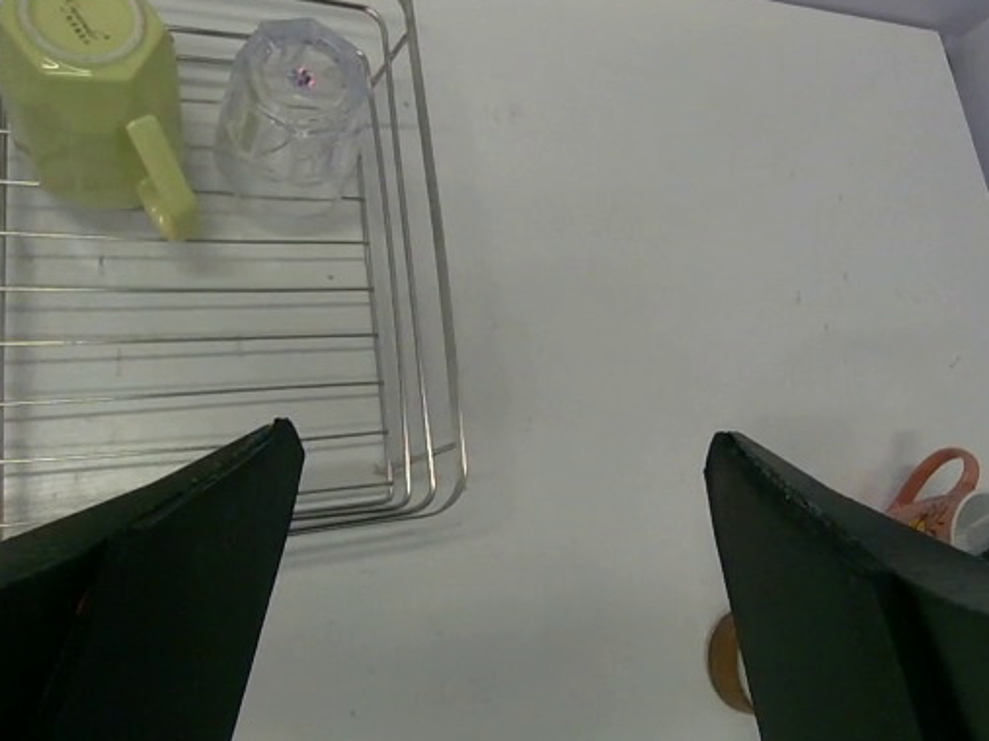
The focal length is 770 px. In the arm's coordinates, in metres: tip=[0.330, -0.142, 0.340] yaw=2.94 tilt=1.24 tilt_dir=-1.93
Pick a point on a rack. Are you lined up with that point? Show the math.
Rack: pixel (422, 392)
Where the gripper would land if lowered straight down: (291, 552)
Error right in the picture ≈ 0.069 m
Error up in the picture ≈ 0.101 m
Picture right, in the arm's axes = (cos(yaw), sin(yaw)) = (cos(2.94), sin(2.94)) = (-0.980, 0.200)
Picture up, in the arm's axes = (-sin(yaw), cos(yaw)) = (-0.200, -0.980)
Move = error right * picture right + error up * picture up = 0.069 * (-0.980, 0.200) + 0.101 * (-0.200, -0.980) = (-0.088, -0.085) m
Goal = tip + move = (0.330, -0.142) + (-0.088, -0.085) = (0.242, -0.227) m
Length of the move = sqrt((-0.088)^2 + (-0.085)^2) = 0.122 m
Lined up (within 0.02 m)? 0.122 >= 0.02, so no
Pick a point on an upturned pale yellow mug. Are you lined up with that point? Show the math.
Upturned pale yellow mug: pixel (75, 80)
Where the gripper would land if lowered straight down: (291, 552)
Error right in the picture ≈ -0.126 m
Error up in the picture ≈ 0.180 m
Picture right, in the arm's axes = (cos(yaw), sin(yaw)) = (cos(2.94), sin(2.94)) = (-0.980, 0.200)
Picture up, in the arm's axes = (-sin(yaw), cos(yaw)) = (-0.200, -0.980)
Move = error right * picture right + error up * picture up = -0.126 * (-0.980, 0.200) + 0.180 * (-0.200, -0.980) = (0.087, -0.202) m
Goal = tip + move = (0.330, -0.142) + (0.087, -0.202) = (0.417, -0.344) m
Length of the move = sqrt(0.087^2 + (-0.202)^2) = 0.220 m
Lined up (within 0.02 m)? 0.220 >= 0.02, so no
